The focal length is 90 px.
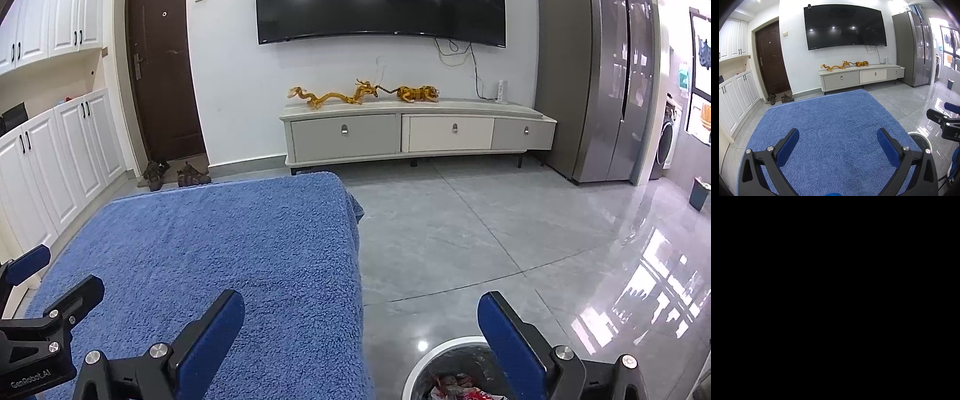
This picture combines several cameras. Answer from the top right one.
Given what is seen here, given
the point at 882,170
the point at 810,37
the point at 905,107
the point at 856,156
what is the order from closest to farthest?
the point at 882,170 < the point at 856,156 < the point at 905,107 < the point at 810,37

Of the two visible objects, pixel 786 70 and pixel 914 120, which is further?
pixel 786 70

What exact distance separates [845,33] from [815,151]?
1658mm

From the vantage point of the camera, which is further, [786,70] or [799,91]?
[799,91]

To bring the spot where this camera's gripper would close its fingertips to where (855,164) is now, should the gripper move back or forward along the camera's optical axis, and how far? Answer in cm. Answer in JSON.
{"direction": "forward", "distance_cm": 4.5}

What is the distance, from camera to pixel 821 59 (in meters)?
1.459

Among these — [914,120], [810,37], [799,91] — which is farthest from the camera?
[799,91]

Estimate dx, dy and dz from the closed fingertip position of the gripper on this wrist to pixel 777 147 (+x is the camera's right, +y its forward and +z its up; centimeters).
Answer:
(-5.6, -6.7, -0.8)

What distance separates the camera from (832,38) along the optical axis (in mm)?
1255

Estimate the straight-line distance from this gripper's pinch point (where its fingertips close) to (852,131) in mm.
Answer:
154

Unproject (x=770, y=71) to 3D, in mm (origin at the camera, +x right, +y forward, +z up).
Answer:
(-1705, 1783, 768)

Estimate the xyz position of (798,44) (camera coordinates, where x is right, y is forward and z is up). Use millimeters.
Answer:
(-680, 1241, 952)

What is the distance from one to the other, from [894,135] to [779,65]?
8.031 feet

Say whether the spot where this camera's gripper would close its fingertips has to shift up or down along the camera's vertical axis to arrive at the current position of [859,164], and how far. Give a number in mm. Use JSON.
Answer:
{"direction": "down", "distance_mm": 110}

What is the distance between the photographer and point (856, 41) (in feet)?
4.470

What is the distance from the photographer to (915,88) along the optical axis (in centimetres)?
146.3

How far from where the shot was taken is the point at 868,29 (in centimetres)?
126.2

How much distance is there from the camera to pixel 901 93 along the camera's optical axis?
1356 mm

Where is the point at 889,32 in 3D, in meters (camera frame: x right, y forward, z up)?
(1.153, 1.395, 1.551)

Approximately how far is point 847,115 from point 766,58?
2.493 m

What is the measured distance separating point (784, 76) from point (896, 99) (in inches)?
94.67

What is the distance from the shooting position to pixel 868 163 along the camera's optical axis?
17.2 cm

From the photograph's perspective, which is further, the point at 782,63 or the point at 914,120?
the point at 782,63

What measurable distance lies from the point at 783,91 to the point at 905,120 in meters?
2.570

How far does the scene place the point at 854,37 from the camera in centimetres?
131.6

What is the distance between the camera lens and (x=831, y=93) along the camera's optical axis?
5.275ft

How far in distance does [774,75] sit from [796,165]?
7.879ft
